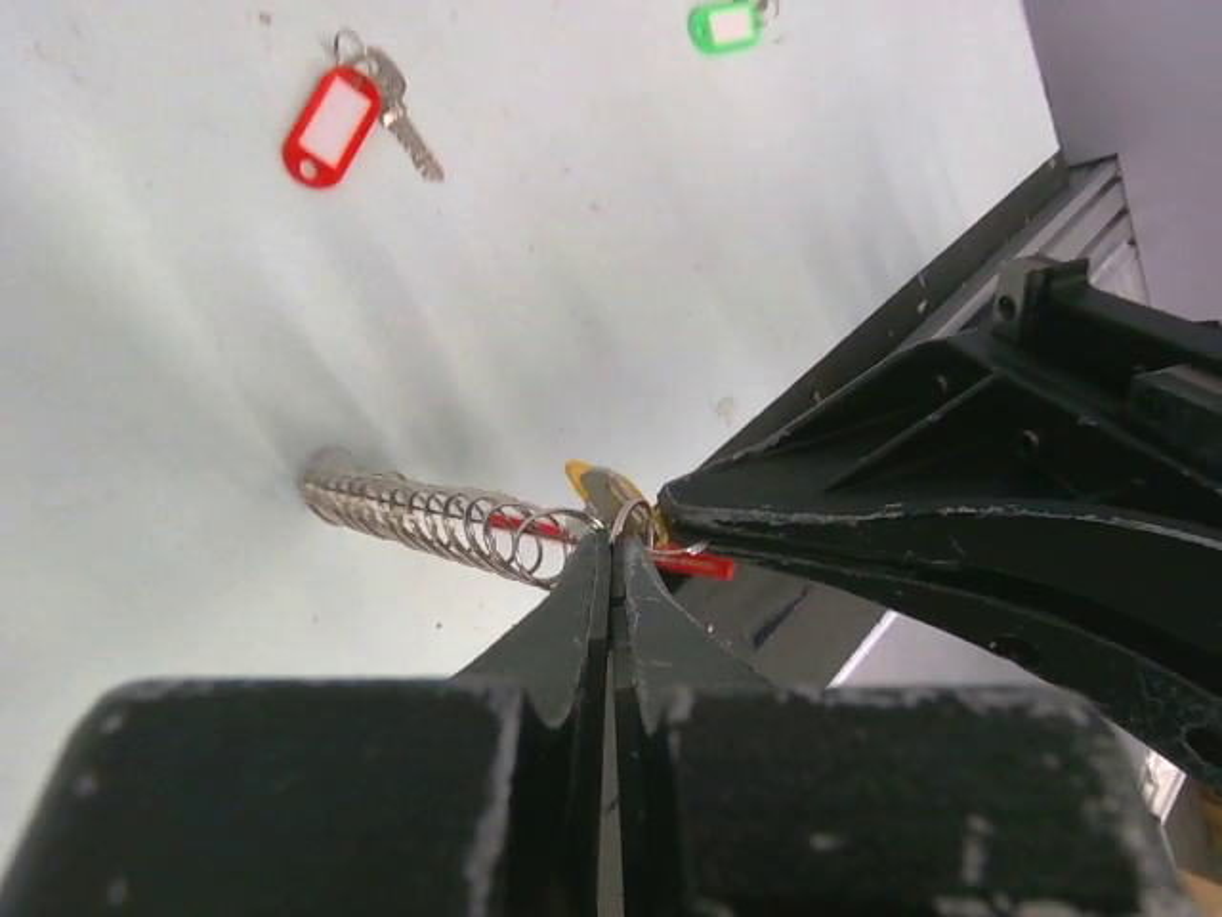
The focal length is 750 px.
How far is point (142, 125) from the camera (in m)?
0.243
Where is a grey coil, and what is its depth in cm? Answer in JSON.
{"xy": [340, 501], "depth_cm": 25.3}
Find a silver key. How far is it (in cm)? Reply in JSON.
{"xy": [388, 77], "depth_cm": 28.6}
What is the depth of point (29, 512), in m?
0.229
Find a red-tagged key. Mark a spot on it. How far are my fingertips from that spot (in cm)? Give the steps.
Where the fingertips would meet: pixel (608, 553), depth: about 14.9 cm
Red-tagged key: pixel (337, 119), depth: about 27.3 cm
Forward = object depth - fingertip depth = 27.3 - 14.9 = 12.4 cm
Right of the fingertips: about -10.2 cm
Down from the fingertips: about -14.5 cm
Straight-line distance = sqrt(forward^2 + right^2 + down^2) = sqrt(12.4^2 + (-10.2)^2 + (-14.5)^2) = 21.6 cm
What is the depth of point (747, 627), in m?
0.400
